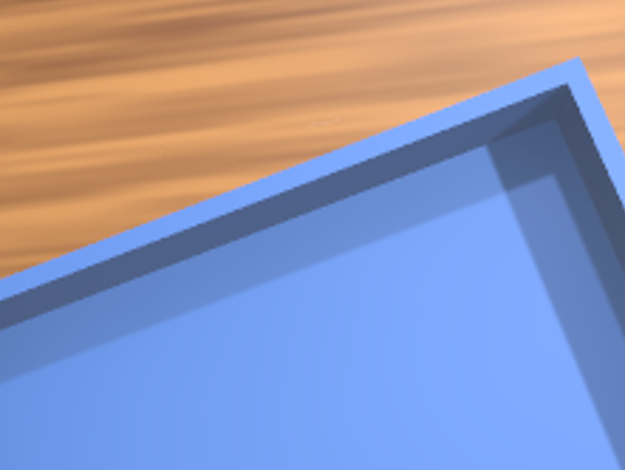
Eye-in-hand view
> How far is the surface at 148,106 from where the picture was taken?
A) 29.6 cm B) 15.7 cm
B
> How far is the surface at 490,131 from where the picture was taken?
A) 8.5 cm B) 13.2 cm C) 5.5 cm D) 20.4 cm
B
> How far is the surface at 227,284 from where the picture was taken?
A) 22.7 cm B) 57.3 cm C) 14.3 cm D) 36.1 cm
C
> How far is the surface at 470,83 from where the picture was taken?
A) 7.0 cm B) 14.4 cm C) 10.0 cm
B
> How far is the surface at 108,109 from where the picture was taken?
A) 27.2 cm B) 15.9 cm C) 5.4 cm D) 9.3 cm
B
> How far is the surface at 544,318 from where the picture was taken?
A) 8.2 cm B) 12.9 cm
B
